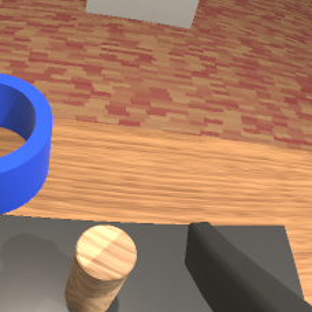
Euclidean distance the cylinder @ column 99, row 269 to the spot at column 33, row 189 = 0.132 metres
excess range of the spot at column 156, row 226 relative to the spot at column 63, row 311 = 0.048 metres
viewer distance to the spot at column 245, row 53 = 1.898 metres
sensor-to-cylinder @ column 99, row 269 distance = 0.144 metres
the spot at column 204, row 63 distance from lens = 1.732 metres
